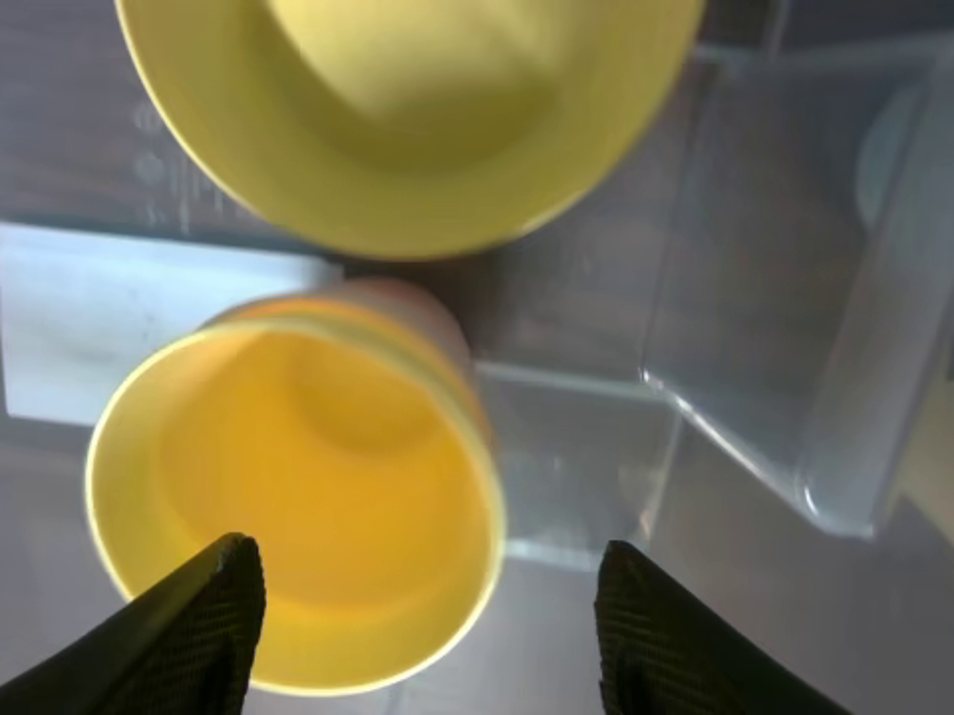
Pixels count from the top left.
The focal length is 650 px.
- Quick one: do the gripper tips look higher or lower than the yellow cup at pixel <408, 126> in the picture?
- lower
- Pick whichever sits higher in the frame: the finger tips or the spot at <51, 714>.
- the finger tips
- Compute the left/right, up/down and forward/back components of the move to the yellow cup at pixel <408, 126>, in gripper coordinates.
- left 0.4cm, up 5.6cm and forward 10.6cm
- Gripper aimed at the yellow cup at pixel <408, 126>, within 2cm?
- no
